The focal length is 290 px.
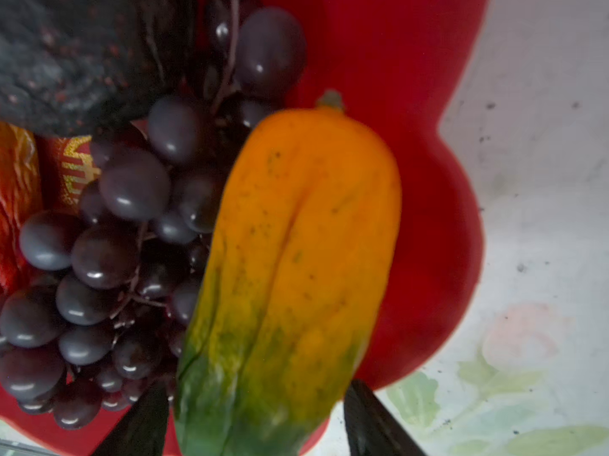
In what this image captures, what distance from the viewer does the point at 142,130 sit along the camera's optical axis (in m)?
0.076

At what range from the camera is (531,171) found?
4.64 inches

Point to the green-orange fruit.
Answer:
(296, 251)

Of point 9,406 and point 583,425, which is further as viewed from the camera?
point 583,425

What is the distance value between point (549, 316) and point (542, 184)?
6.4 centimetres

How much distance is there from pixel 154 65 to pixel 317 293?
6.1cm

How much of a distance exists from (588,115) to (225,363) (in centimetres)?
13.4

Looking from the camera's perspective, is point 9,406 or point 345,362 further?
point 9,406

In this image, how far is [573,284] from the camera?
141 mm

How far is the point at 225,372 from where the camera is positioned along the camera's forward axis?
70mm

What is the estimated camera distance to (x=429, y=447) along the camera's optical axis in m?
0.202

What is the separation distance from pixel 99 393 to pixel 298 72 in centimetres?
14.1

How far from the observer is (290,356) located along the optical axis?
0.220 ft

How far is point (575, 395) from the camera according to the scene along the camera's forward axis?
0.174m

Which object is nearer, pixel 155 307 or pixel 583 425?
pixel 155 307

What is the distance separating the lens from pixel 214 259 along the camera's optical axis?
7.0 cm

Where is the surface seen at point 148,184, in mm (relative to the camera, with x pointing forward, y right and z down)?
(67, -40, -10)

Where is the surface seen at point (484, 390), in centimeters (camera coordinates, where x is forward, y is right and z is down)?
(17.5, 9.6, 8.3)
